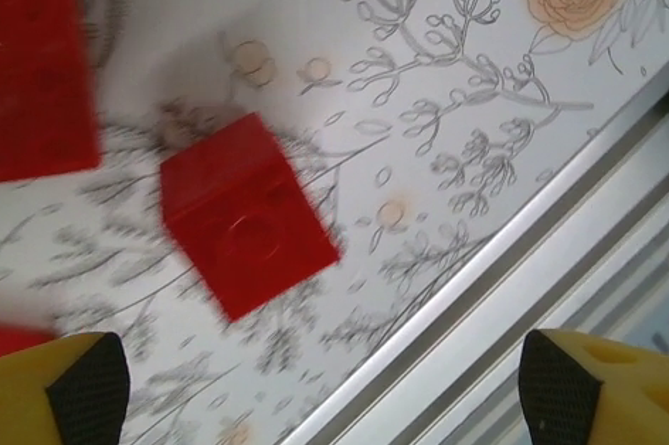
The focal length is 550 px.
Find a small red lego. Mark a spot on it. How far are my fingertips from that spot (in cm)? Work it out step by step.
Where the fingertips would meet: pixel (323, 355), depth ~ 9.4 cm
Small red lego: pixel (247, 214), depth ~ 12.3 cm
Ahead = object depth - fingertip depth = 12.3 - 9.4 = 2.9 cm
Right of the fingertips ~ -1.6 cm
Down from the fingertips ~ -2.1 cm
Total distance = sqrt(ahead**2 + right**2 + down**2) = sqrt(2.9**2 + (-1.6)**2 + (-2.1)**2) = 3.9 cm
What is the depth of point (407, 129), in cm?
17.4
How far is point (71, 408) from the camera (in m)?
0.07
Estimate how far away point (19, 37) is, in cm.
11.9
